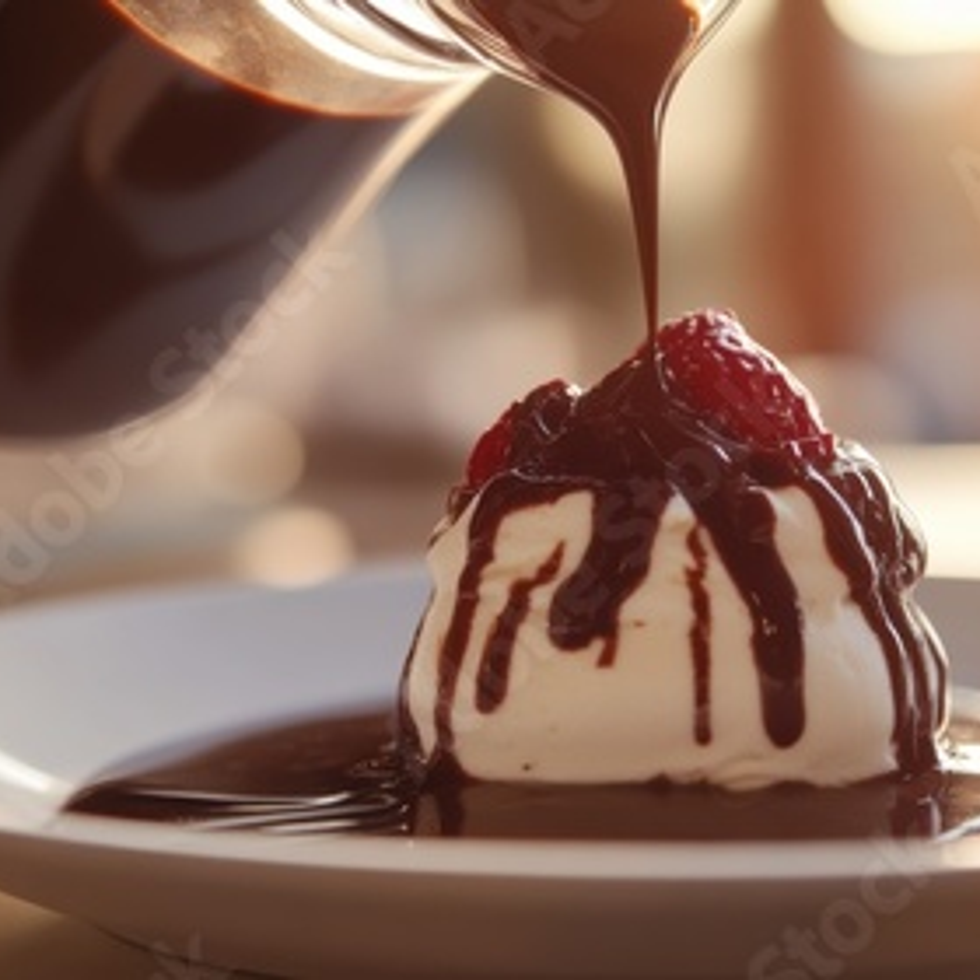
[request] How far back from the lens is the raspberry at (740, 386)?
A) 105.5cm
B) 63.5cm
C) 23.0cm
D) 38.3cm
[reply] D
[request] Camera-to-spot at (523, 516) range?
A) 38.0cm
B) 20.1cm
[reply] A
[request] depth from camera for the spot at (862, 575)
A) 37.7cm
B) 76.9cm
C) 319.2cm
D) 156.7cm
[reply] A
